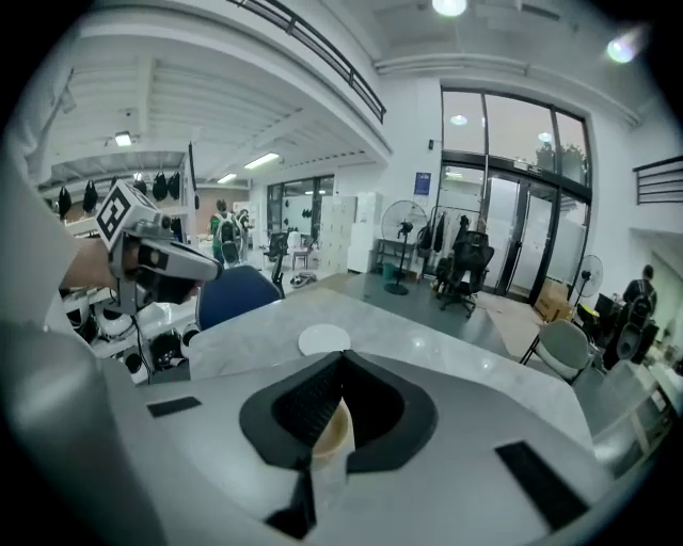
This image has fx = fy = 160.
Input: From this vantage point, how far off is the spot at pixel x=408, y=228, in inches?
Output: I'd say 89.2 in.
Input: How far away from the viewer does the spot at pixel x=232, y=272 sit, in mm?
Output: 754 mm from the camera.
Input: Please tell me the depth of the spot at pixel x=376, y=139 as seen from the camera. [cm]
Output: The camera is 229.9 cm from the spot at pixel x=376, y=139.
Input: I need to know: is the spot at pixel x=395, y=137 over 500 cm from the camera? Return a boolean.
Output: false
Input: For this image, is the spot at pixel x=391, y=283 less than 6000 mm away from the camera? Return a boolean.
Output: true
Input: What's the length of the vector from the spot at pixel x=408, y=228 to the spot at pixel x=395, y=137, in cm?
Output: About 225.7 cm, straight-line.
